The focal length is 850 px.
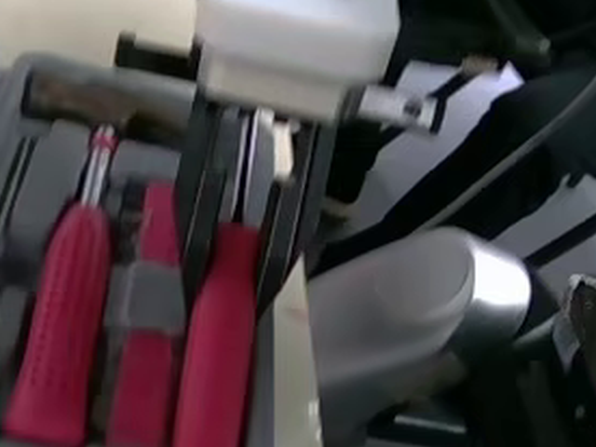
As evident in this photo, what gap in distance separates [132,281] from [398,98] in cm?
10.6

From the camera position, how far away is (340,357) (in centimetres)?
49.9

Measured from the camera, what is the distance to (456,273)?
464mm

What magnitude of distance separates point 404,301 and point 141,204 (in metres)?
0.21

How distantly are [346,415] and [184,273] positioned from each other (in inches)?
10.07

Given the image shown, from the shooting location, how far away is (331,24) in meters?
0.20

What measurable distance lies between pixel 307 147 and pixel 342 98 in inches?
1.63

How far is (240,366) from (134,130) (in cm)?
12.3

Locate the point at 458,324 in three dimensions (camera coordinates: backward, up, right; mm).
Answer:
(-451, -52, 82)

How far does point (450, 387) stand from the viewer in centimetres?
47.2

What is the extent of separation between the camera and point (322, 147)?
10.16 inches

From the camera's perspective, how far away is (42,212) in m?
0.29

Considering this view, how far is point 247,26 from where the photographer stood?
20.1cm

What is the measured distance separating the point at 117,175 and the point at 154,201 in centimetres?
2.0

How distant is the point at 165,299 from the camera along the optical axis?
10.97 inches

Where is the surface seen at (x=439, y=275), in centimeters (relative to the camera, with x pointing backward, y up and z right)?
(-47.1, -2.8, 7.5)

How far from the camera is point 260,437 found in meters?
0.25

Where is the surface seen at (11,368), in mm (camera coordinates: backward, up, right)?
(-250, -44, -86)
